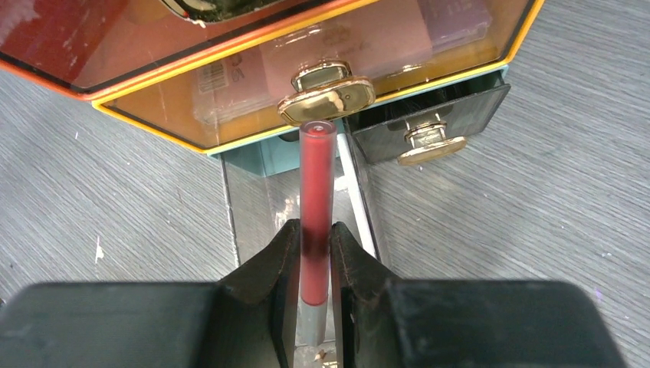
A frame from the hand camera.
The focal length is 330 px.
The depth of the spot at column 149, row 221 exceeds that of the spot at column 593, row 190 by 8 centimeters.
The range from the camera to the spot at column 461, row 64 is 15 centimeters.
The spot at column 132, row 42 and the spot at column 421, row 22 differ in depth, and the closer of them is the spot at column 132, row 42.
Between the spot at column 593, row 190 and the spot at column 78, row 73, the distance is 26 centimeters.
